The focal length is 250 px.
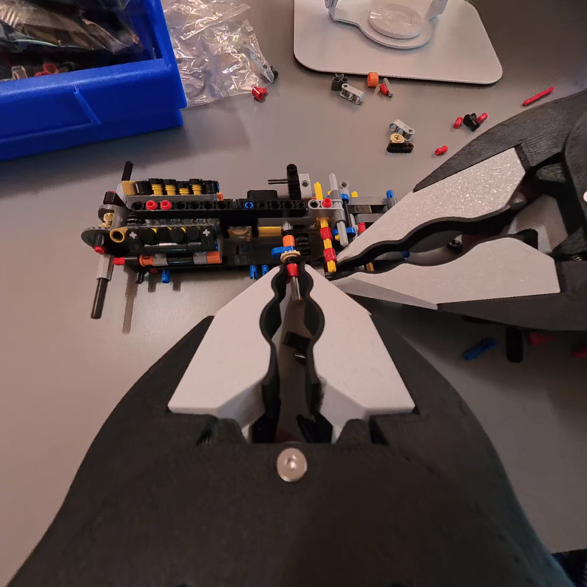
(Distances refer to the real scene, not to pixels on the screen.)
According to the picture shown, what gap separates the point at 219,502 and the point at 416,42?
40.9cm

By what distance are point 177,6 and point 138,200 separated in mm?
271

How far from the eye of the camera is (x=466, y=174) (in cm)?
11.3

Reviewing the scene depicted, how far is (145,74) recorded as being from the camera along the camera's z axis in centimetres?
16.1

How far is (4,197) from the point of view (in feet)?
0.592

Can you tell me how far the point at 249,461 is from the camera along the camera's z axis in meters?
0.049

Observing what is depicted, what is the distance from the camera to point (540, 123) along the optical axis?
0.100 metres

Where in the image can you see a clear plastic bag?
(215, 54)

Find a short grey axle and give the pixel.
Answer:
(295, 287)

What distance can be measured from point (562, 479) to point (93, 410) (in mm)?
268

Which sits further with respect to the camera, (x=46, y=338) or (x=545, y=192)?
(x=46, y=338)

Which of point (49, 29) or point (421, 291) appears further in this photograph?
point (49, 29)

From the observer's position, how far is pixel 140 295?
0.162 metres

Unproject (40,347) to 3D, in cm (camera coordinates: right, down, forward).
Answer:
(-15.1, 3.2, 14.7)

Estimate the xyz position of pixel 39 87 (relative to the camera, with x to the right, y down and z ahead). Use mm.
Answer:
(-153, -124, 149)

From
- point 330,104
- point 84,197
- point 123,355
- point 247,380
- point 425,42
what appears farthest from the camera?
point 425,42

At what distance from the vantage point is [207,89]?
9.05 inches

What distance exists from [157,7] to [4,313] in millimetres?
204

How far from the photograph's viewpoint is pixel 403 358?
77 millimetres
